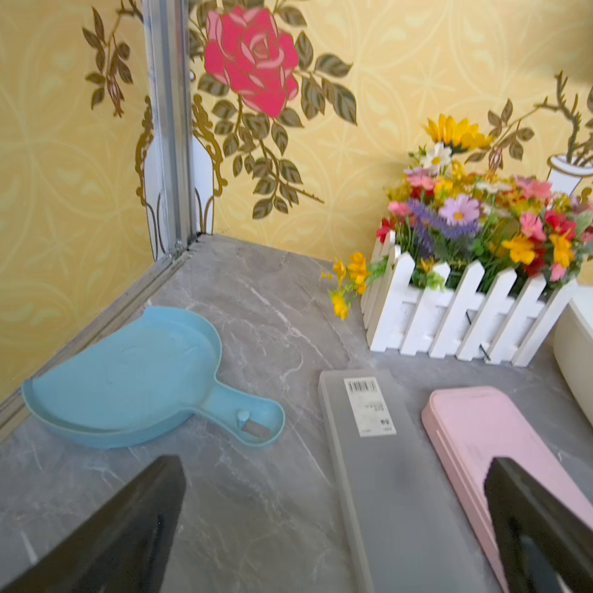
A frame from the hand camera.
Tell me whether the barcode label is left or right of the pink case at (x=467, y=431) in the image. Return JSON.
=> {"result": "left"}
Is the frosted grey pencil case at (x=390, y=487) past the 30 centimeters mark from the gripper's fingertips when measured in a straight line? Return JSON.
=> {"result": false}
